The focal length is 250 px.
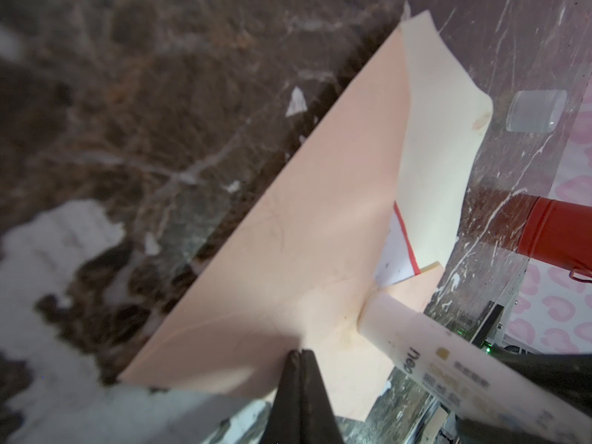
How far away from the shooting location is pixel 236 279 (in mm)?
68

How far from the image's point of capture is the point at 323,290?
0.302 feet

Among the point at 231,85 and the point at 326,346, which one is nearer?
the point at 231,85

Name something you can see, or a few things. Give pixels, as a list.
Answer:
- clear cap (536, 111)

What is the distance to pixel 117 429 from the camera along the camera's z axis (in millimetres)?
61

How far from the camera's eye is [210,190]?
5.8cm

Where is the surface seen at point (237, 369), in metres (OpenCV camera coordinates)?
(-0.018, 0.043, 0.078)

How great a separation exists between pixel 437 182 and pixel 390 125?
6.0 cm

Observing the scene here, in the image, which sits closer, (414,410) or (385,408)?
(385,408)

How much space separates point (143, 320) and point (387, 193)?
3.51 inches

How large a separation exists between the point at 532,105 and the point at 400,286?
15.1 centimetres

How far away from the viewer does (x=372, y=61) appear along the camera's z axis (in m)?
0.076

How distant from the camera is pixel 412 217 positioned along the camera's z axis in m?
0.123

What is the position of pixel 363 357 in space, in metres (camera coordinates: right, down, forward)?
(0.037, 0.069, 0.135)

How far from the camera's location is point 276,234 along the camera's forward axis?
0.238ft

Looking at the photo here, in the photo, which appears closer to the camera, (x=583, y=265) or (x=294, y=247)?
(x=294, y=247)

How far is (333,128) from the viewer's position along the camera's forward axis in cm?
7.4

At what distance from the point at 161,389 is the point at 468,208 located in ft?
0.672
